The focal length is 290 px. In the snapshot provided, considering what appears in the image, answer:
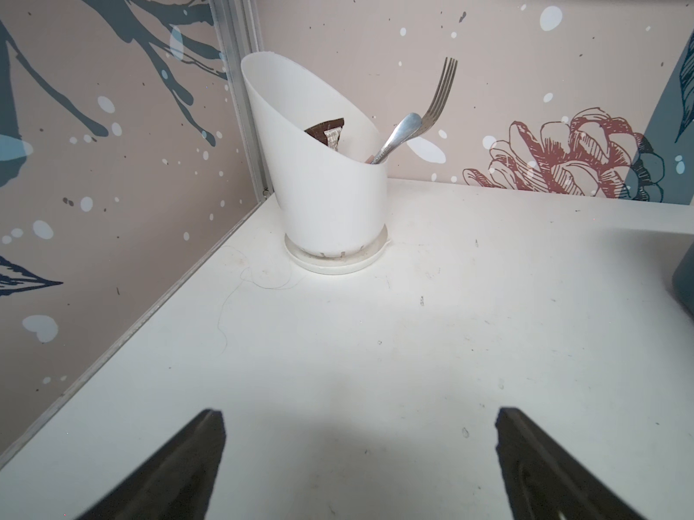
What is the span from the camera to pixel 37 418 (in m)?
0.261

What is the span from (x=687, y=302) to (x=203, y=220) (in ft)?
1.711

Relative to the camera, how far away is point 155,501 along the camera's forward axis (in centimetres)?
6.7

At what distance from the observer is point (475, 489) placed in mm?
164

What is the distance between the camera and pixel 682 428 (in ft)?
0.583

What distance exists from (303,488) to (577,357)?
0.711 feet

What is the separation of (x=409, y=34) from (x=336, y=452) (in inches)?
17.06

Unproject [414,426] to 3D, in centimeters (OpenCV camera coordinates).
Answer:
(4.5, 10.2, 19.1)

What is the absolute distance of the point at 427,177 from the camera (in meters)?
0.452

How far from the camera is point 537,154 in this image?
0.406m

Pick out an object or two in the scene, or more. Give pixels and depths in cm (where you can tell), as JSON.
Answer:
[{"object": "white cutlery holder", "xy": [324, 179], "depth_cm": 23.2}, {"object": "fork", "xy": [431, 115]}]

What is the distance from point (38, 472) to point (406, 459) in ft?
0.727

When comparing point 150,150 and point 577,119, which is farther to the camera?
point 577,119

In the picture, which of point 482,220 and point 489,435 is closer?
point 489,435

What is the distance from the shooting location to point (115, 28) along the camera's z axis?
0.915ft

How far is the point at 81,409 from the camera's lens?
0.215 m

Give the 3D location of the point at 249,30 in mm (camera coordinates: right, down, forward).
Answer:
(-134, -297, 403)

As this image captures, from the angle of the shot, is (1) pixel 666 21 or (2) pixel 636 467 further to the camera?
(1) pixel 666 21
